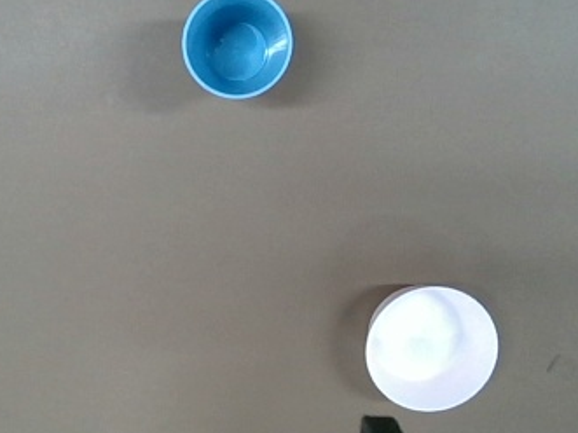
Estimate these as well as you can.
Depth estimate for the spot at pixel (x=28, y=107), please. Use mm. Roughly is fine.
604 mm
Could you work out the distance between the spot at pixel (x=201, y=353) and the spot at pixel (x=28, y=107), in mm? Roughly is fine.
289 mm
Can you tell how far the spot at pixel (x=201, y=353) is from the camera, in mm? Roughly is fine.
664 mm
depth of the spot at pixel (x=386, y=20)
Use mm. Roughly is fine.
621 mm
what depth is the spot at pixel (x=323, y=203) at
Use mm. Roughly is fine.
648 mm
Calculate the distance from the spot at pixel (x=535, y=384) to the spot at pixel (x=229, y=126). Use mm. Roughly is fine.
393 mm
What distance is the spot at pixel (x=535, y=384) from the camera at, in mm? Roughly is fine.
701 mm
What depth does the camera see the spot at pixel (x=229, y=126) at, in mm? Roughly is fine.
626 mm
